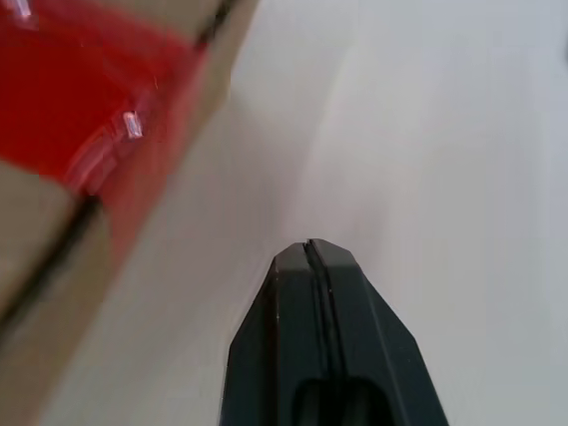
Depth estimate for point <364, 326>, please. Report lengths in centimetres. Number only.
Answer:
6.2
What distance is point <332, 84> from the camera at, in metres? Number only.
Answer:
0.190
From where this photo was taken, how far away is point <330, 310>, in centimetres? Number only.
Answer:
6.4
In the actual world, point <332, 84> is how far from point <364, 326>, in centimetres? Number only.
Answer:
15.1
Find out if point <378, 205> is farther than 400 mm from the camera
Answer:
no
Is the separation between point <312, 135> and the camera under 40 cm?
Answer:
yes
